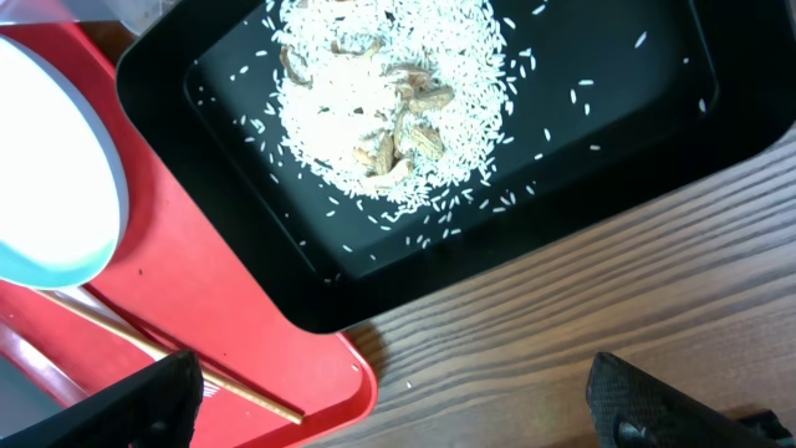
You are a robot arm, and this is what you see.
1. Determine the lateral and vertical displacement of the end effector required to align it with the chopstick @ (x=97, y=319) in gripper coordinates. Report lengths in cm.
23.9 left and 13.2 down
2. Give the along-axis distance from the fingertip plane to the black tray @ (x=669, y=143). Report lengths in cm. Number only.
13.3
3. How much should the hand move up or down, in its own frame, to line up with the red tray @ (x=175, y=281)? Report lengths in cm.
9.5 down
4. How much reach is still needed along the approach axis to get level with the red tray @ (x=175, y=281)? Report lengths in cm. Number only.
18.4
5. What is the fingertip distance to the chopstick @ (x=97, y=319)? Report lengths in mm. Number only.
330
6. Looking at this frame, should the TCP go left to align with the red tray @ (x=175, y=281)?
yep
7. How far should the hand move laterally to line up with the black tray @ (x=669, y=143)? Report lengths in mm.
140 right
